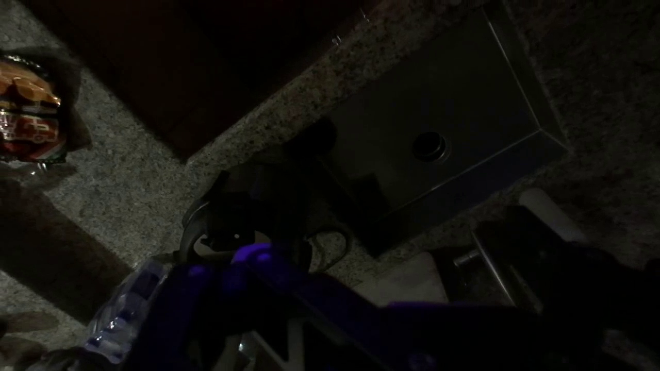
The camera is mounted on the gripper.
**Question:** I need to know: is the spot at pixel x=595, y=16 nearer the camera than the sink near x=479, y=67 is? (Y/N)
**Answer:** Y

**Question:** Is the spot at pixel x=639, y=225 or the spot at pixel x=93, y=285 the nearer one?
**Answer:** the spot at pixel x=639, y=225

**Question:** Q: distance between the sink near x=479, y=67 and the spot at pixel x=560, y=198 (centimeters)?
**Answer:** 36.3 centimeters

**Question:** How far apart, point to point, are the spot at pixel x=628, y=36 and the spot at pixel x=93, y=285 (centimeters)?
**Answer:** 136.4 centimeters

**Question:** Which one is more in the foreground, the spot at pixel x=560, y=198 or the spot at pixel x=84, y=80?
**Answer:** the spot at pixel x=84, y=80

**Question:** Estimate the camera's range to the spot at pixel x=399, y=126. (in centimeters)
**Answer:** 97.3 centimeters

**Question:** Would you say the spot at pixel x=628, y=36 sits under 55 centimeters away from the camera? (Y/N)
**Answer:** N

